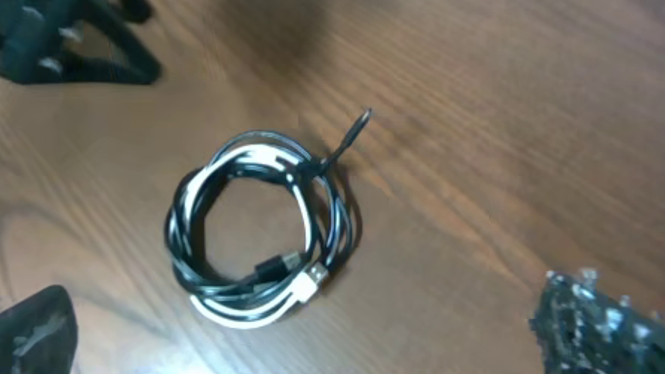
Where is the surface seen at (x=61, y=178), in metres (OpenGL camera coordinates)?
(-0.240, 0.008, -0.411)

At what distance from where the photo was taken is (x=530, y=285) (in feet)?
1.079

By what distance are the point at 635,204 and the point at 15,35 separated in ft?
1.259

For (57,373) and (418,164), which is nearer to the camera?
(57,373)

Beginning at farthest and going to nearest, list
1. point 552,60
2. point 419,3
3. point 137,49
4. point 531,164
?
point 419,3, point 552,60, point 531,164, point 137,49

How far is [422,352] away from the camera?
0.325m

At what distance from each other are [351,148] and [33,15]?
0.761 ft

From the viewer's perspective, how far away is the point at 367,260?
1.146 feet

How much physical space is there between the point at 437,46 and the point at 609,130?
139 millimetres

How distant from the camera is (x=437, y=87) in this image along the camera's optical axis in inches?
15.15

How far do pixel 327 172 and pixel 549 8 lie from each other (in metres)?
0.224

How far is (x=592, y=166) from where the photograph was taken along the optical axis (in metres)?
0.349

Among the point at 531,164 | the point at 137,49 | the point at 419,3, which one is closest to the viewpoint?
the point at 137,49

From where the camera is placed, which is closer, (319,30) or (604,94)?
(604,94)

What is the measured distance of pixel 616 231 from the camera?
33.2 centimetres

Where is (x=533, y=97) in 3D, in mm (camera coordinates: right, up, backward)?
(149, 68, -371)

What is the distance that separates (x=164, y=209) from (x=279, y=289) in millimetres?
126

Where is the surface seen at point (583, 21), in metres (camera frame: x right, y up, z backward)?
(0.196, 0.130, -0.385)

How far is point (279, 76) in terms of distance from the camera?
410mm

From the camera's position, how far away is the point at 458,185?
35.7cm

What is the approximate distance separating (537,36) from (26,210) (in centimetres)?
45.4

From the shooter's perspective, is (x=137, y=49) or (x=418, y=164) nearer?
(x=137, y=49)

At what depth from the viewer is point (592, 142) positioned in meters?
0.354
